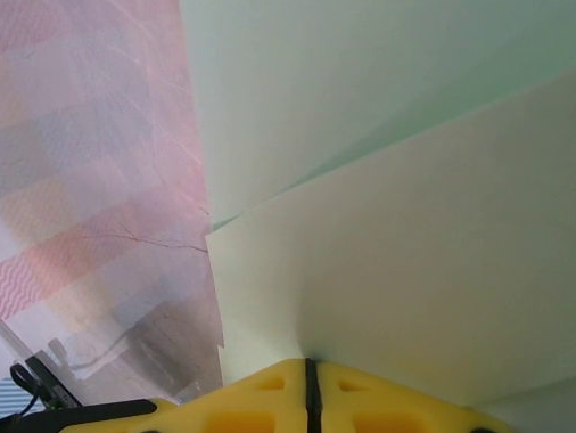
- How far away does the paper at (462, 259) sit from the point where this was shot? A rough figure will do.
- 5 cm
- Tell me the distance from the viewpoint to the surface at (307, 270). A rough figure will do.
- 8 cm
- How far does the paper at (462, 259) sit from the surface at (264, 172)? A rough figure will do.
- 3 cm
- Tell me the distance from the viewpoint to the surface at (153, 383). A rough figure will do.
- 19 cm
